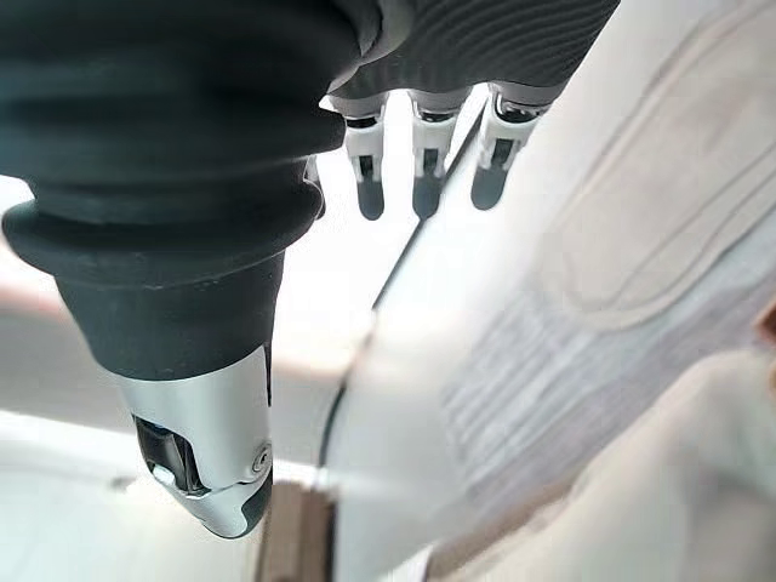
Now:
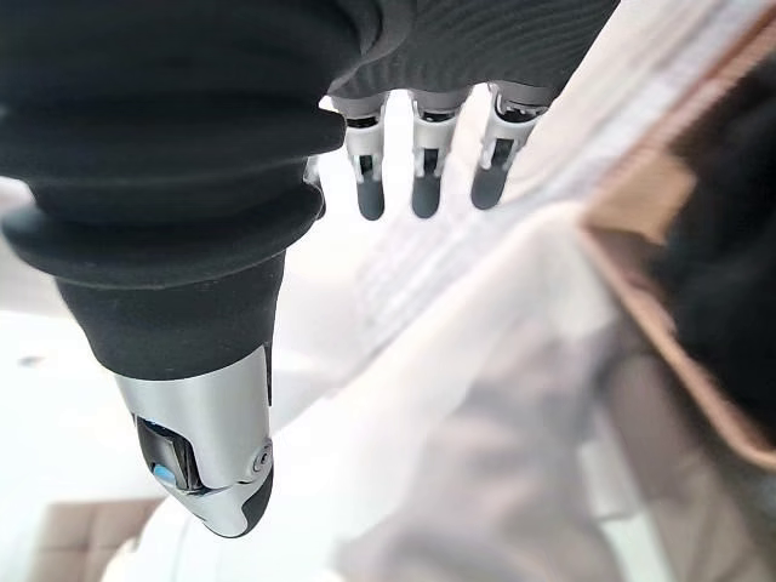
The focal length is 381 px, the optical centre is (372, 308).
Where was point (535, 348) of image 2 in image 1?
[760, 551]
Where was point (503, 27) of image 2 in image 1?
on the gripper
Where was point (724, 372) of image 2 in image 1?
out of view
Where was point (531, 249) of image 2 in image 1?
[711, 409]
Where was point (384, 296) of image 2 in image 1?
[479, 425]
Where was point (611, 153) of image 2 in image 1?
[746, 280]
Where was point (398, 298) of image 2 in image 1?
[496, 429]
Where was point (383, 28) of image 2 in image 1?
on the gripper
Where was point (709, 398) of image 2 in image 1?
out of view
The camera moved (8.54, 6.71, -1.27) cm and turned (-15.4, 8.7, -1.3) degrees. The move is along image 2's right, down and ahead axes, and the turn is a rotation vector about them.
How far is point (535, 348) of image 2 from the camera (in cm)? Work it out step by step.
Same point in image 1: (760, 551)
Lens distortion: too large to triangulate
Estimated depth ≈ 38.7 cm
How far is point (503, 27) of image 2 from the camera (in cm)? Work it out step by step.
Same point in image 1: it moves with the camera, so can't triangulate
Estimated depth ≈ 7.3 cm
